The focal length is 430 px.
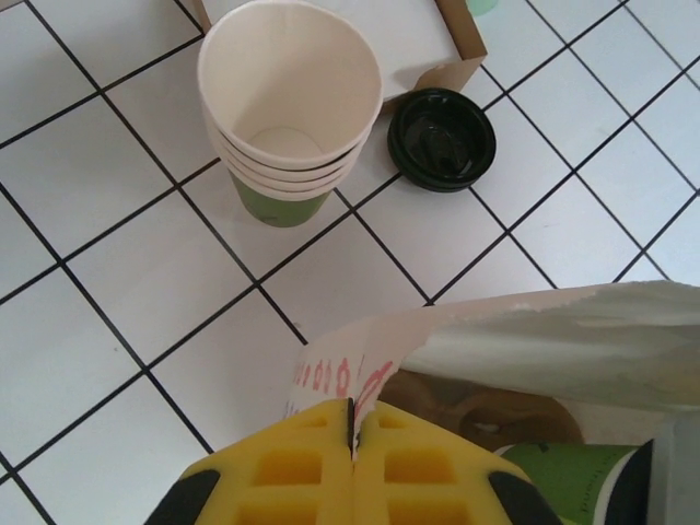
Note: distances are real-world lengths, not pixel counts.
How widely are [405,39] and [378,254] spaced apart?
0.189m

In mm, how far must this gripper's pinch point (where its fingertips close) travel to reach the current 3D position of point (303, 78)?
221

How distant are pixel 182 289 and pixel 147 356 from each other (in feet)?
0.175

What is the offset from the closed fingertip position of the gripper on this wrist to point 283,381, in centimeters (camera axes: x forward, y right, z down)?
(23.0, -4.9, 5.3)

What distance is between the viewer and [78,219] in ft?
1.052

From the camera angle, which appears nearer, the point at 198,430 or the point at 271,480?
the point at 271,480

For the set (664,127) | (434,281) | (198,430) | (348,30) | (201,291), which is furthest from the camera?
(664,127)

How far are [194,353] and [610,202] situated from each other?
39.9cm

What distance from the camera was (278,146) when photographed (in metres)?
0.308

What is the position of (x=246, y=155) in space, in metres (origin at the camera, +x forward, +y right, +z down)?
(0.208, -0.049, -0.052)

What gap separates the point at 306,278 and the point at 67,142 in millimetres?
212

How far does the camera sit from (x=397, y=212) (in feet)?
1.213

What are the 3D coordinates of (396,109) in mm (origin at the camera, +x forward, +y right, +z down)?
(359, 40, -129)

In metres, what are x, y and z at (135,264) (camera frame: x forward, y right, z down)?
(0.322, -0.159, -0.001)

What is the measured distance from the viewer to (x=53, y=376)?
0.971 feet

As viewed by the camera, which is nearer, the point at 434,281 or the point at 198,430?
the point at 198,430

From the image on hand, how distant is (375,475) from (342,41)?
21.6cm

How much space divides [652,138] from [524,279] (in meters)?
0.222

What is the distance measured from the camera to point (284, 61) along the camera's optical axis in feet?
0.804

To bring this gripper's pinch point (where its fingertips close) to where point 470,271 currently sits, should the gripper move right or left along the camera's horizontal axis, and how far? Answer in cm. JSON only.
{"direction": "right", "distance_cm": 10.4}

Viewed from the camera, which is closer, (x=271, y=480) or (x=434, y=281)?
(x=271, y=480)

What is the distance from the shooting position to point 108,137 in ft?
1.106

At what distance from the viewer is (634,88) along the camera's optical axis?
1.476ft

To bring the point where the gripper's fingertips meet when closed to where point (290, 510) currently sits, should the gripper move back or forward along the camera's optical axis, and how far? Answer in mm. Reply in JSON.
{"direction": "back", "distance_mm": 35}

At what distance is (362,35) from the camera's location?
214mm

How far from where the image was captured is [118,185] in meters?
0.331

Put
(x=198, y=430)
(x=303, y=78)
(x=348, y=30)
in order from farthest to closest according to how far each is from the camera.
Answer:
(x=198, y=430)
(x=303, y=78)
(x=348, y=30)
